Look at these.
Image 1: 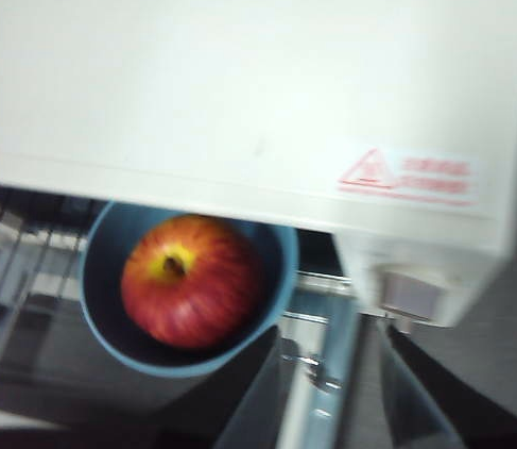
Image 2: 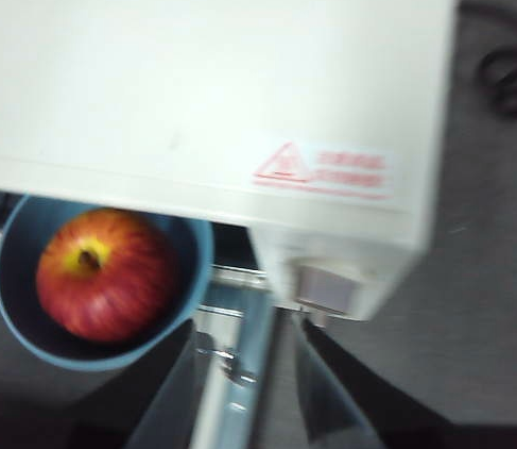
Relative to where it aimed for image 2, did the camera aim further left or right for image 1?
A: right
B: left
B: left
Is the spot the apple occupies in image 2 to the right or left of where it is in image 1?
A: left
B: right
A: left
